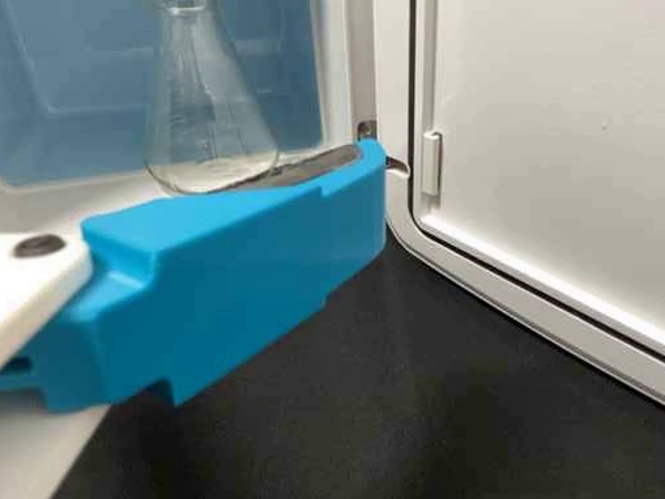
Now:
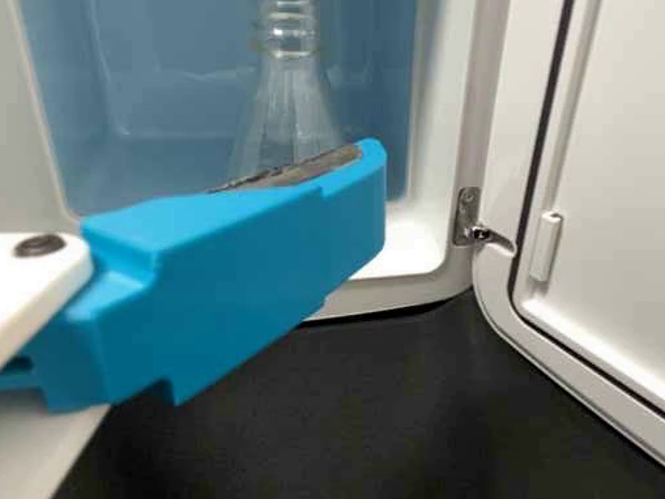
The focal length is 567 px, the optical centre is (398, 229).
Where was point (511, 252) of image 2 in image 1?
[406, 174]
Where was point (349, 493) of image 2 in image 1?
[270, 387]
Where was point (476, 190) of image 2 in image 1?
[372, 122]
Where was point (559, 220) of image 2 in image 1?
[439, 137]
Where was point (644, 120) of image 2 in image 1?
[487, 34]
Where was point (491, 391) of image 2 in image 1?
[401, 298]
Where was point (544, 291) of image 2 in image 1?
[438, 205]
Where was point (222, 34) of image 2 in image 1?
[137, 8]
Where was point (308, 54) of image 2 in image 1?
[203, 8]
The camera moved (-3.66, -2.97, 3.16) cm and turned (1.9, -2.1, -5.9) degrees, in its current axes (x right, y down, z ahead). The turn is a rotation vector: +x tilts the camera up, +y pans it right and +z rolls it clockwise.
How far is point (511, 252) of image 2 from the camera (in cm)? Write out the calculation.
In image 1: (406, 174)
Lens distortion: small
With the camera's turn undone = (406, 174) rotated by (-1.9, 2.1, 5.9) degrees = (431, 195)
Parallax in x = 431 − 511 = -80 px
Pixels from centre = 431 − 398 = 33 px
Depth = (focal length × move right − pixels from centre × move ahead) / parallax = (567 × (-3.66) − 33 × 3.16) / (-80) = (-2075.22 − 104.28) / (-80) = -2179.5 / (-80) = 27.2 cm
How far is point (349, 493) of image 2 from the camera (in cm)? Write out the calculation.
In image 1: (270, 387)
Lens distortion: small
With the camera's turn undone = (270, 387) rotated by (-1.9, 2.1, 5.9) degrees = (274, 393)
Parallax in y = 393 − 493 = -100 px
Pixels from centre = 393 − 229 = 164 px
Depth = (focal length × move down − pixels from centre × move ahead) / parallax = (567 × (-2.97) − 164 × 3.16) / (-100) = (-1683.99 − 518.24) / (-100) = -2202.23 / (-100) = 22.0 cm
